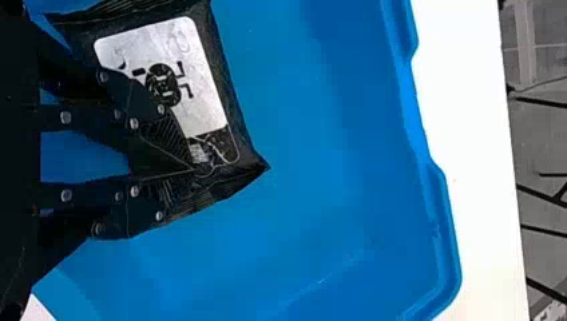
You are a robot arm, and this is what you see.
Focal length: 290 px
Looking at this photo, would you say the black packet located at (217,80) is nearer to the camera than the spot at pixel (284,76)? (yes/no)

Yes.

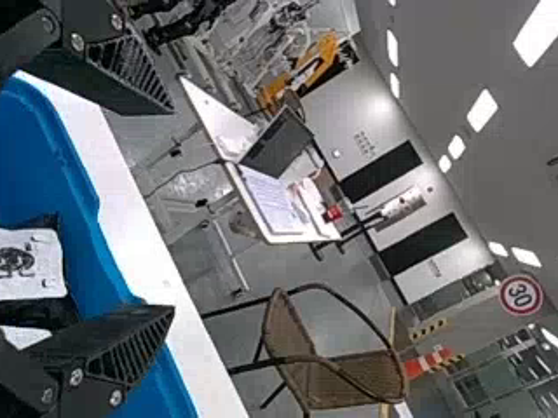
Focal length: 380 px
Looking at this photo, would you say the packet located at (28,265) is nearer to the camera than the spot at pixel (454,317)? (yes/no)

Yes.

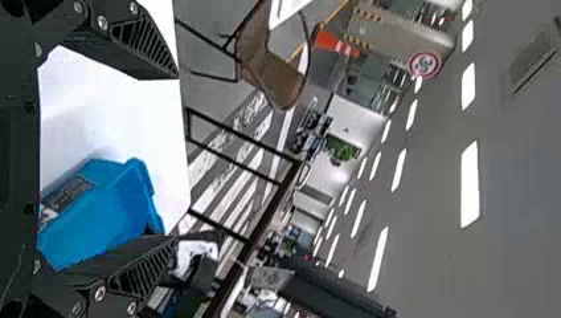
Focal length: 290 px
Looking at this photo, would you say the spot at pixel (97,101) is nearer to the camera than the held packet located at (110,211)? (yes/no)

Yes.

